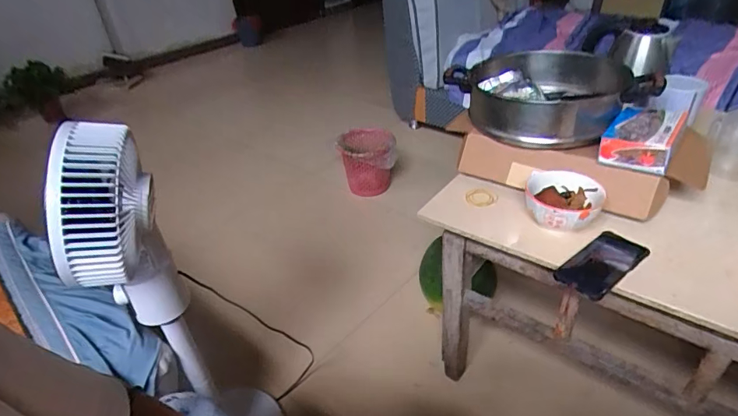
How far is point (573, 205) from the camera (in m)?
0.757
